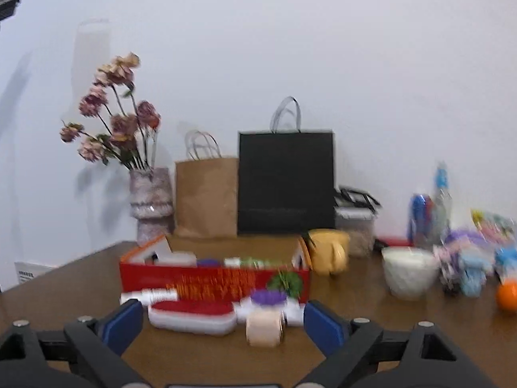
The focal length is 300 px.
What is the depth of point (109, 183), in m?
1.01
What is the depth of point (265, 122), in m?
0.83
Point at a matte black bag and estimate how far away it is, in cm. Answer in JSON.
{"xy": [287, 169], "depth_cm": 73.3}
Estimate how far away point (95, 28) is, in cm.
90.5
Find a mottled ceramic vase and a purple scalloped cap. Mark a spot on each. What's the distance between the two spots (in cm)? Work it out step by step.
Mottled ceramic vase: pixel (151, 191), depth ≈ 84.2 cm
Purple scalloped cap: pixel (262, 297), depth ≈ 42.9 cm
Difference in the image plane ≈ 34.4 cm
Depth difference = 84.2 - 42.9 = 41.3 cm
Total distance = √(difference in the image plane² + depth difference²) = √(34.4² + 41.3²) = 53.7 cm
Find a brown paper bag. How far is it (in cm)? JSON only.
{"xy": [207, 182], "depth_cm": 84.8}
